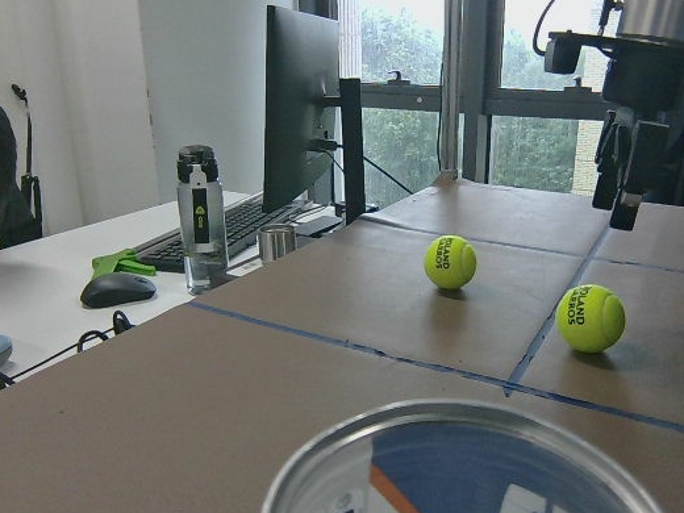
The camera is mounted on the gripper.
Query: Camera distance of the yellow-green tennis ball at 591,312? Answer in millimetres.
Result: 604
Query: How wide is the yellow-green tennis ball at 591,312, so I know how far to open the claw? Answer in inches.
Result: 2.7
